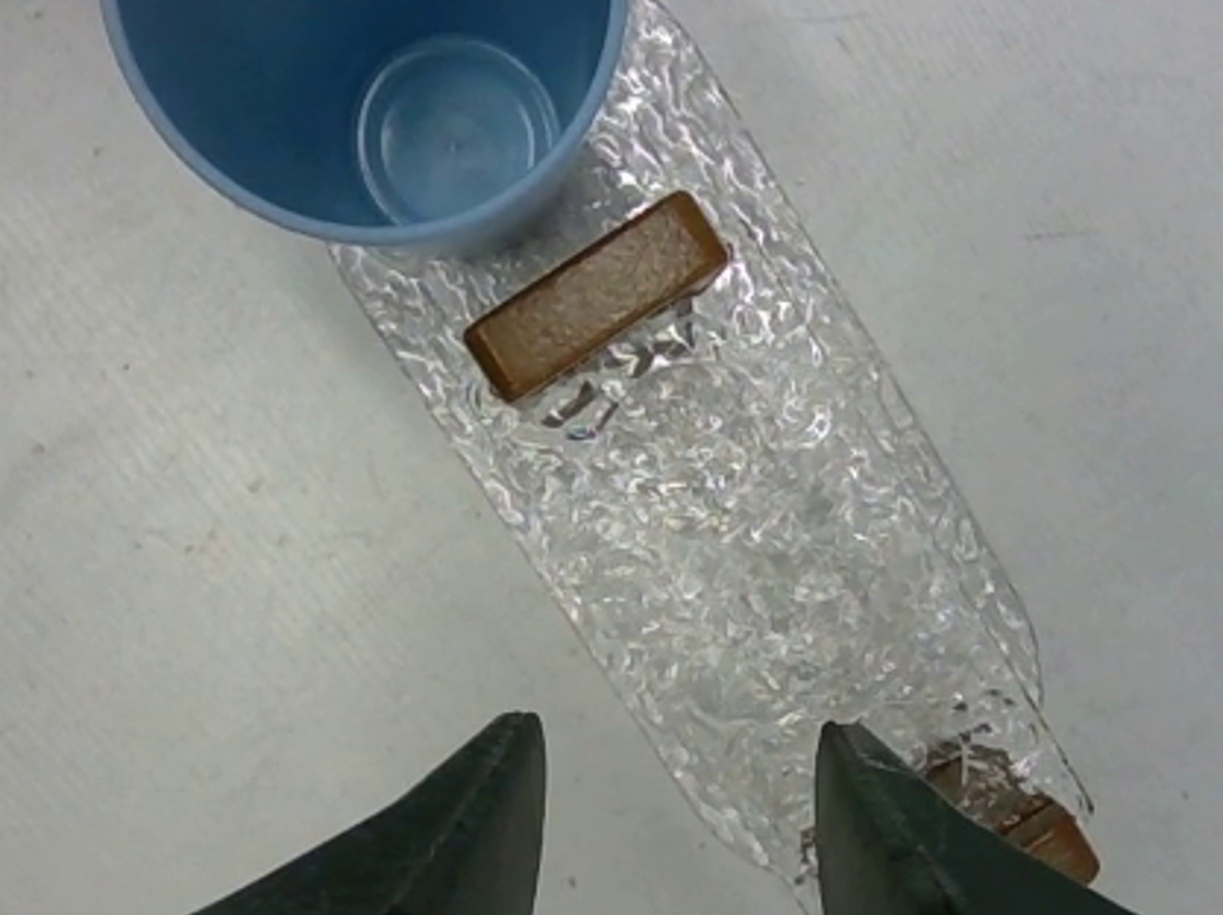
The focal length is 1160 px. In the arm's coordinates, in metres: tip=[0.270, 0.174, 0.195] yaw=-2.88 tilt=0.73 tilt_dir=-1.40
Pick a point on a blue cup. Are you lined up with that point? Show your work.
Blue cup: pixel (373, 71)
Spot straight below the gripper: (632, 576)
Error right in the picture ≈ -0.069 m
Error up in the picture ≈ 0.137 m
Picture right, in the arm's axes = (cos(yaw), sin(yaw)) = (cos(-2.88), sin(-2.88)) = (-0.966, -0.259)
Picture up, in the arm's axes = (-sin(yaw), cos(yaw)) = (0.259, -0.966)
Move = error right × picture right + error up × picture up = -0.069 × (-0.966, -0.259) + 0.137 × (0.259, -0.966) = (0.102, -0.114) m
Target = tip + move = (0.270, 0.174) + (0.102, -0.114) = (0.372, 0.060) m
Length of the move = √(0.102² + (-0.114)²) = 0.153 m
Lined up (within 0.02 m)? 0.153 ≥ 0.02, so no
